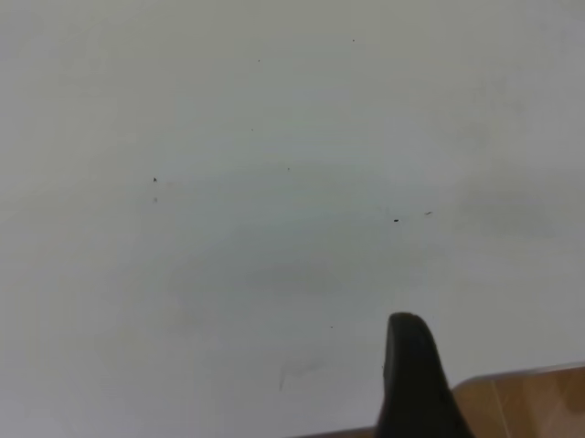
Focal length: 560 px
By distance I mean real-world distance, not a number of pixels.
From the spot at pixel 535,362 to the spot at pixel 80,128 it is 425 mm.
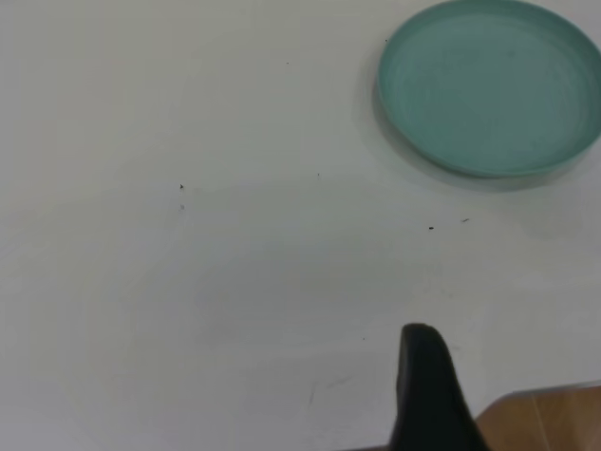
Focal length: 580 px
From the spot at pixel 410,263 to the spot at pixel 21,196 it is 326 mm.
